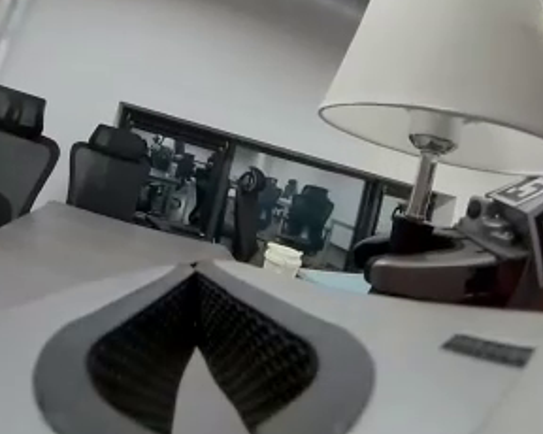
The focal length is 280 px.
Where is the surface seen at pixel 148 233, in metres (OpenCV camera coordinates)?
(-0.492, 0.086, 1.119)

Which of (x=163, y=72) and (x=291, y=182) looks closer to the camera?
(x=163, y=72)

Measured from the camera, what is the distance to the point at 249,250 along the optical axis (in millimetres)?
1782

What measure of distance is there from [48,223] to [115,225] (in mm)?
303

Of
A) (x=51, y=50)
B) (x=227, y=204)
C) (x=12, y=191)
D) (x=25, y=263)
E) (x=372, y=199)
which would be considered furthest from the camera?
(x=372, y=199)

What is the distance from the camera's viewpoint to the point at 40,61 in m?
1.307

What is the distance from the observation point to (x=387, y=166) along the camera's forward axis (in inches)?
104.21

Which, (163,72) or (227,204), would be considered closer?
(163,72)

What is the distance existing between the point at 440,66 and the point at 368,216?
307.1cm

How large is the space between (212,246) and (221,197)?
1122 millimetres

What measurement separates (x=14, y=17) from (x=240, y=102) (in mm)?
1749

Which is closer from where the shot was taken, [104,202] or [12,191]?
[12,191]

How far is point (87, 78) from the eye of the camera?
1486 millimetres

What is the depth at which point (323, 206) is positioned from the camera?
288.0 centimetres

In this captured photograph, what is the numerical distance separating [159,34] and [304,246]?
227.4 centimetres

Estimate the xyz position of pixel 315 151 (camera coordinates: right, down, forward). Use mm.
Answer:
(368, -508, 2320)

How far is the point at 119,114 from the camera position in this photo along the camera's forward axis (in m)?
1.727

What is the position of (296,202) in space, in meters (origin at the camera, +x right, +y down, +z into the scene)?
(0.236, -0.127, 2.746)

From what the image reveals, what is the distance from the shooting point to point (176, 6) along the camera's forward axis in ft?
5.318

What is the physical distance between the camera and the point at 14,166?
0.794 metres

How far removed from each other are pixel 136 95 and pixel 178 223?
110.1 centimetres

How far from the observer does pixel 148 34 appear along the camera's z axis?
1.589 metres

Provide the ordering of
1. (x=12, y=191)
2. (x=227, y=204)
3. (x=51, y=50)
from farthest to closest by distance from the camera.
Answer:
(x=227, y=204), (x=51, y=50), (x=12, y=191)
